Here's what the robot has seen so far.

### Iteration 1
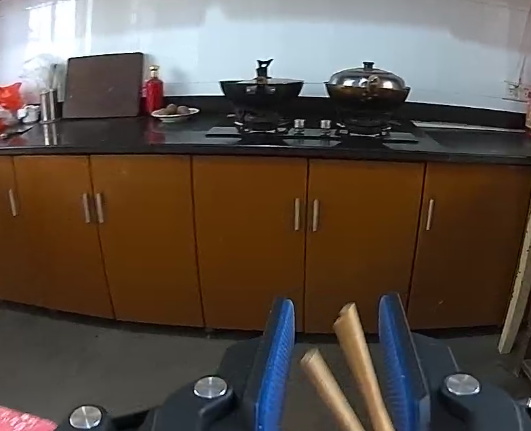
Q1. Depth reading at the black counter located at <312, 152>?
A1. 4.2 ft

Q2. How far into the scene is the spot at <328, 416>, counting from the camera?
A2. 3.8 ft

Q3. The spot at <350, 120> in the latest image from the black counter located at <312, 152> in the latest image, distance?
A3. 1.1 ft


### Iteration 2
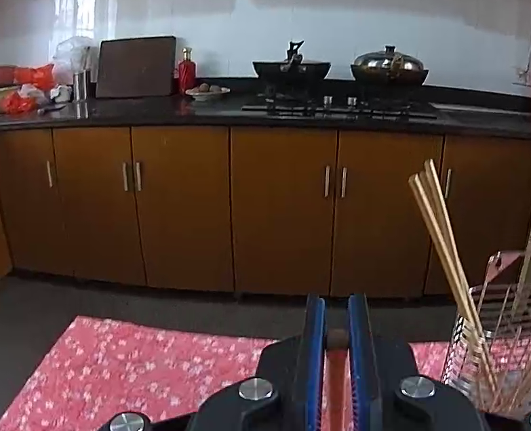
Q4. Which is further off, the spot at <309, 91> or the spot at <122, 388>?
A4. the spot at <309, 91>

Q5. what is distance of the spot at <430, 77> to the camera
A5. 5.9 ft

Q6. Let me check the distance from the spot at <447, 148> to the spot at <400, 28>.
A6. 2.5 ft

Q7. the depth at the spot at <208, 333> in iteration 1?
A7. 5.3 ft


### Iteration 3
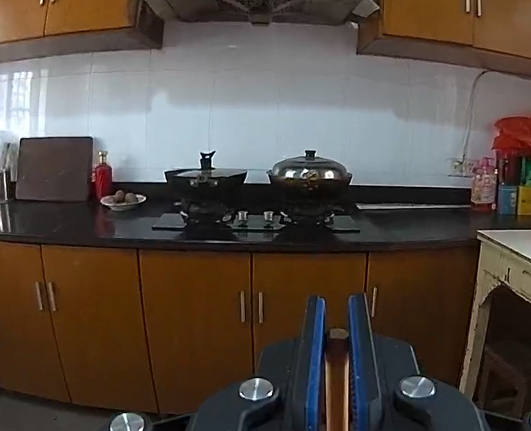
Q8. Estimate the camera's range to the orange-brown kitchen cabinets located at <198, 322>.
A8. 4.5 ft

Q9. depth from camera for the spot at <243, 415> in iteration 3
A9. 0.2 ft

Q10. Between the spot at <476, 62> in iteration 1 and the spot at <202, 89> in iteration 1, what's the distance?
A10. 4.1 ft

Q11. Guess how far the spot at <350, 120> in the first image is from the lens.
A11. 5.0 ft

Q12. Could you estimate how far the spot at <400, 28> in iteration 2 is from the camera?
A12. 5.7 ft

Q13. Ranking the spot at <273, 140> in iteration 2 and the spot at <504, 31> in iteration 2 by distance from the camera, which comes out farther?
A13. the spot at <504, 31> in iteration 2

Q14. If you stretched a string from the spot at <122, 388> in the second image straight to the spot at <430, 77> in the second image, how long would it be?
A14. 6.2 ft

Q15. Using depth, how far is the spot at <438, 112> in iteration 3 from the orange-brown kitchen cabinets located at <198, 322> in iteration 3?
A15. 4.6 ft

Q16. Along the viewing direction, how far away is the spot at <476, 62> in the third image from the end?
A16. 5.4 ft

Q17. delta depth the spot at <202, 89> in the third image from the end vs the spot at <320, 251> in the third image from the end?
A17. 1.3 ft

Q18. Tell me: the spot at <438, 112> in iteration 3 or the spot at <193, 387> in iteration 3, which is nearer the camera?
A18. the spot at <193, 387> in iteration 3

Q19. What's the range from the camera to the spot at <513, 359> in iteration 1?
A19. 4.3 ft

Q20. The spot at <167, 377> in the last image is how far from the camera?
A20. 4.7 ft

